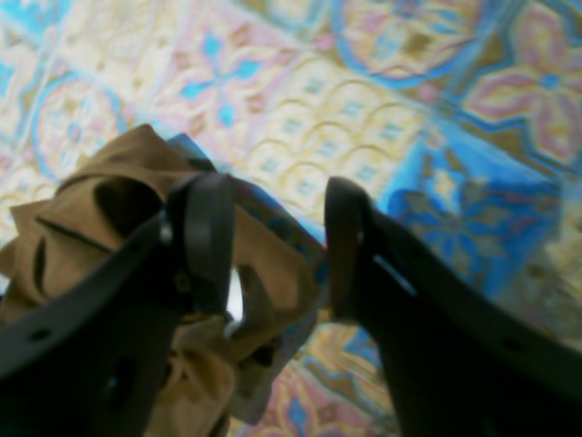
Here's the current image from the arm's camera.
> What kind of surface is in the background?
A colourful, tile-patterned surface
> Estimate the distance from the camera to the point at pixel column 308, row 110. Use a full sentence.
The point at pixel column 308, row 110 is at a depth of 215 mm.
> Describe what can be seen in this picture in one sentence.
Two dark, blurry gripper fingers are over a crumpled brown cloth lying on a colourful patterned surface.
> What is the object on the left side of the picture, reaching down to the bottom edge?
It is a crumpled piece of brown cloth.
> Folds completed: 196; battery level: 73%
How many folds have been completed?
196 folds
> From where this photo was taken, how far away is pixel column 553, row 191? Use a full sentence.
As far as I can tell, pixel column 553, row 191 is 198 mm from the camera.
